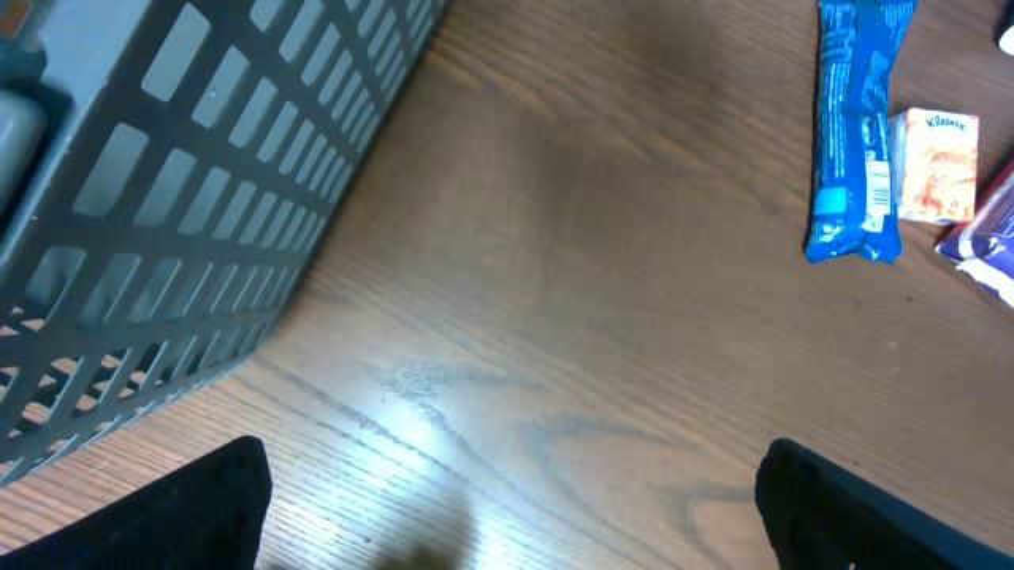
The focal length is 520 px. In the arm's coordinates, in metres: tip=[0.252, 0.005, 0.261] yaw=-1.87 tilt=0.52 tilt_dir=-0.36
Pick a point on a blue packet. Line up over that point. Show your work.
Blue packet: at (864, 24)
Where the gripper would land: (495, 358)
Gap right in the picture ≈ 0.257 m
Gap up in the picture ≈ 0.235 m
Picture right, in the arm's axes = (cos(yaw), sin(yaw)) = (cos(-1.87), sin(-1.87)) = (-0.295, -0.956)
Picture up, in the arm's axes = (-sin(yaw), cos(yaw)) = (0.956, -0.295)
Move = gap right × picture right + gap up × picture up = 0.257 × (-0.295, -0.956) + 0.235 × (0.956, -0.295) = (0.149, -0.315) m
New position = tip + move = (0.252, 0.005) + (0.149, -0.315) = (0.401, -0.310) m
Length of the move = √(0.149² + (-0.315)²) = 0.348 m
Lined up to begin with (within 0.02 m)? 0.348 ≥ 0.02, so no
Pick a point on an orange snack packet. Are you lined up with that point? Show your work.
Orange snack packet: at (935, 136)
Where the gripper would land: (495, 358)
Gap right in the picture ≈ 0.303 m
Gap up in the picture ≈ 0.155 m
Picture right, in the arm's axes = (cos(yaw), sin(yaw)) = (cos(-1.87), sin(-1.87)) = (-0.295, -0.956)
Picture up, in the arm's axes = (-sin(yaw), cos(yaw)) = (0.956, -0.295)
Move = gap right × picture right + gap up × picture up = 0.303 × (-0.295, -0.956) + 0.155 × (0.956, -0.295) = (0.059, -0.335) m
New position = tip + move = (0.252, 0.005) + (0.059, -0.335) = (0.311, -0.330) m
Length of the move = √(0.059² + (-0.335)²) = 0.340 m
Lined up (within 0.02 m)? 0.340 ≥ 0.02, so no
